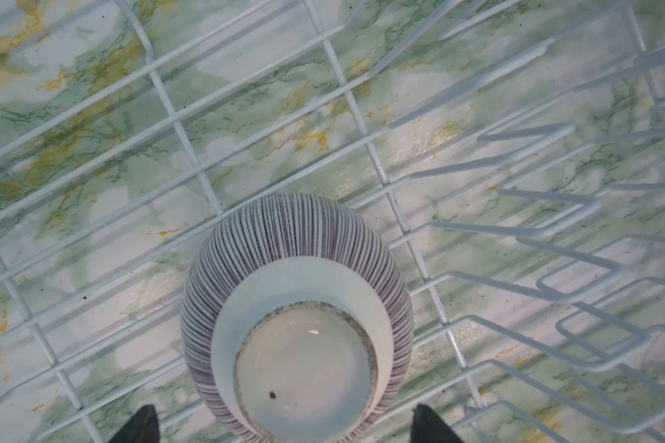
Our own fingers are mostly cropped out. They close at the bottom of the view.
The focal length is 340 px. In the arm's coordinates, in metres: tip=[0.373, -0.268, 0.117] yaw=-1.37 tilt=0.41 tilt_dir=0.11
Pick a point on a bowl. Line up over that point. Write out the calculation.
Bowl: at (296, 325)
Where the gripper would land: (277, 384)
Error right in the picture ≈ 0.006 m
Error up in the picture ≈ 0.019 m
Picture right, in the arm's axes = (cos(yaw), sin(yaw)) = (cos(-1.37), sin(-1.37)) = (0.199, -0.980)
Picture up, in the arm's axes = (-sin(yaw), cos(yaw)) = (0.980, 0.199)
Move = error right · picture right + error up · picture up = 0.006 · (0.199, -0.980) + 0.019 · (0.980, 0.199) = (0.020, -0.002) m
New position = tip + move = (0.373, -0.268) + (0.020, -0.002) = (0.393, -0.270) m
Length of the move = √(0.020² + (-0.002)²) = 0.02010 m
Already lined up (within 0.02 m)? 0.02010 ≥ 0.02, so no
